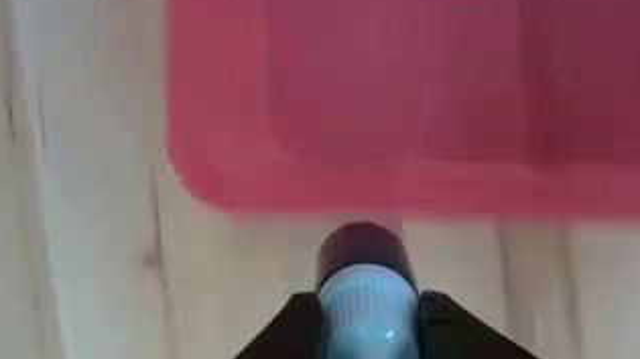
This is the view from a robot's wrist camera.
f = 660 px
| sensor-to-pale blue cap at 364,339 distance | 3.8in |
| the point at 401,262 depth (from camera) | 4.5in |
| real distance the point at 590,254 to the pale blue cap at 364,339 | 5.8in |
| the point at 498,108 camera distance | 8.6in |
